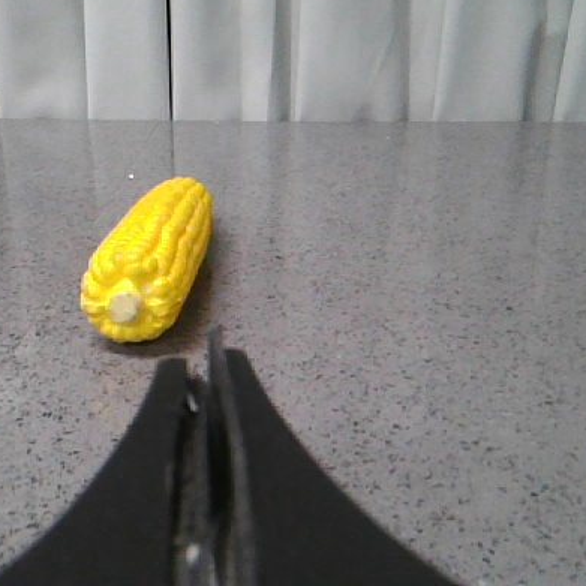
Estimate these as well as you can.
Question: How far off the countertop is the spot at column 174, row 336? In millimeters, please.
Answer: 0 mm

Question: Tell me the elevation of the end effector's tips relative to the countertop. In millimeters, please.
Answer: 106 mm

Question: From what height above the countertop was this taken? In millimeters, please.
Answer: 176 mm

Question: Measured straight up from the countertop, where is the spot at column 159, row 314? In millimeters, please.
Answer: 22 mm

